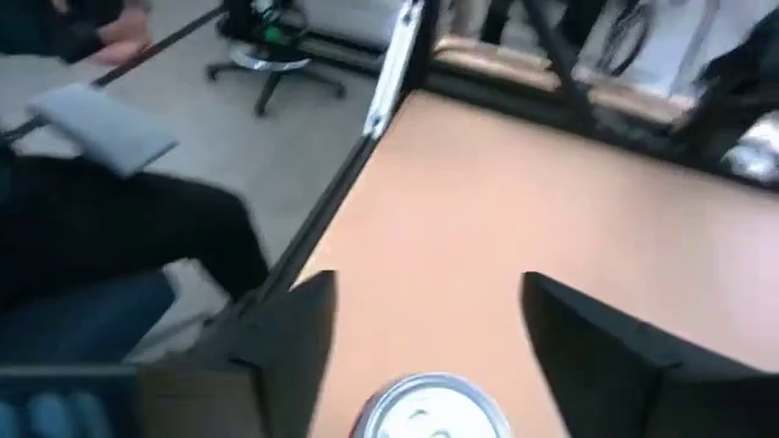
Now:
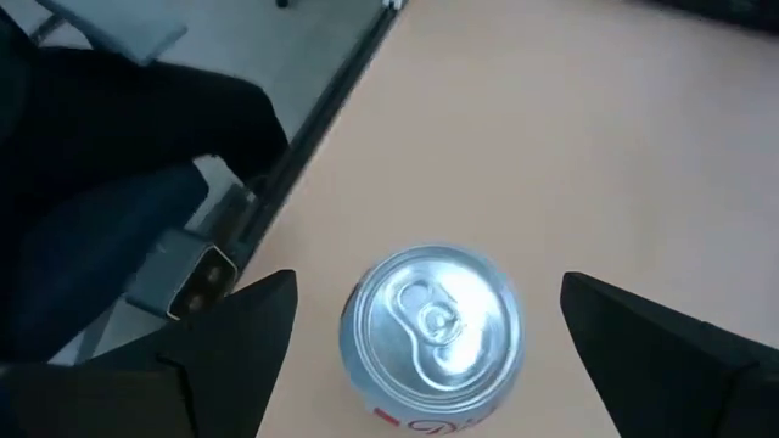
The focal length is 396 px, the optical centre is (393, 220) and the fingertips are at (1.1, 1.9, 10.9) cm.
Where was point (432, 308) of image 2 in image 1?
[433, 436]
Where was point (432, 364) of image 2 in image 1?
out of view
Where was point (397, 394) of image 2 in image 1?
out of view
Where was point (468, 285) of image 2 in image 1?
[461, 412]
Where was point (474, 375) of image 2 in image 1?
out of view
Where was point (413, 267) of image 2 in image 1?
[414, 396]
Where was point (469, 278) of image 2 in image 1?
[462, 404]
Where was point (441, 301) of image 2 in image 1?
[439, 427]
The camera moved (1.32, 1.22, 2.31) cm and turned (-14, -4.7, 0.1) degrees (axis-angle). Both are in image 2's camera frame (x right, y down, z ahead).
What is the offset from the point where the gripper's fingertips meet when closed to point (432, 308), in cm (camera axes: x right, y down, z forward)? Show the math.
Match in image 1: (433, 436)
Lens distortion: small
With the camera's turn undone = (433, 436) rotated by (14, 4.7, -0.1) degrees = (461, 325)
Parallax in x = 461 - 432 = 29 px
Pixels from centre = 461 - 393 = 68 px
Depth = (focal length * move right - pixels from centre * move ahead) / parallax = (396 * 1.32 - 68 * 2.31) / 29 = (522.72 - 157.08) / 29 = 365.64 / 29 = 12.6 cm
Right of the camera = (x - centre x) * depth / focal length = (432 - 393) * 12.6 / 396 = 1.2 cm
Down from the camera = (y - centre y) * depth / focal length = (308 - 220) * 12.6 / 396 = 2.8 cm
From the fingertips = (right, down, depth) - fingertips = (1.2, 2.8, 12.6) - (1.1, 1.9, 10.9) = (0.1, 0.9, 1.7) cm
Is that point where the fingertips would close? maybe
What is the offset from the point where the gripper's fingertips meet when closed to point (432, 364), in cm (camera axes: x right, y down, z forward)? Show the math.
Match in image 1: out of view, so can't triangulate
Depth by eye ≈ 11.8 cm
Right of the camera = (x - centre x) * depth / focal length = (432 - 393) * 11.8 / 396 = 1.2 cm
Down from the camera = (y - centre y) * depth / focal length = (364 - 220) * 11.8 / 396 = 4.3 cm
From the fingertips = (right, down, depth) - fingertips = (1.2, 4.3, 11.8) - (1.1, 1.9, 10.9) = (0.1, 2.4, 0.9) cm
Is that point where the fingertips would close? no
